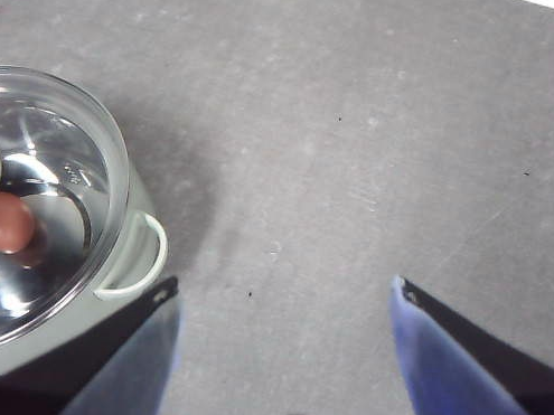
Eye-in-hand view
- Need the left-right offset of the egg seen at 9,223 wrt the fingertips.
A) left 9 in
B) right 9 in
- A)
- Given the gripper's current pointing direction, how far ahead of the fingertips is the egg seen at 9,223?
A) 2 in
B) 11 in
C) 6 in
D) 4 in
- B)
